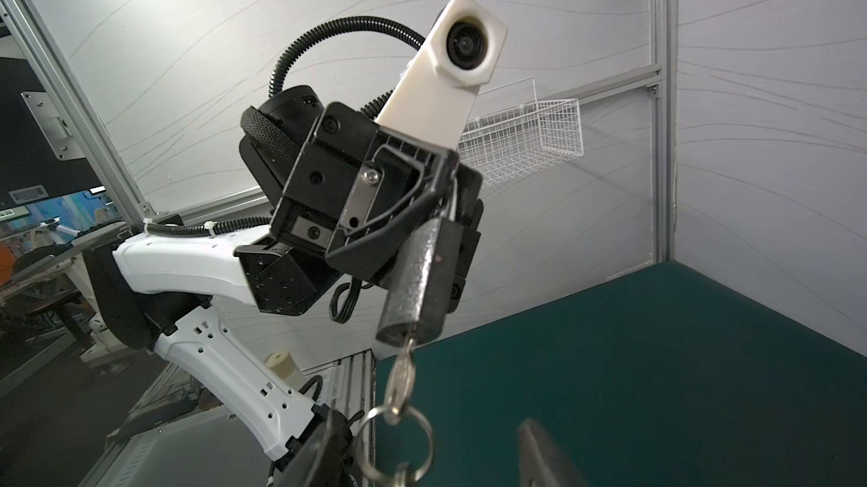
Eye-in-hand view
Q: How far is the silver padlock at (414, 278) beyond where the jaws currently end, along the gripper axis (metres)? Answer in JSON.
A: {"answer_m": 0.014}
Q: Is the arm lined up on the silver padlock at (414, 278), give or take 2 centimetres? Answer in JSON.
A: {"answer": false}
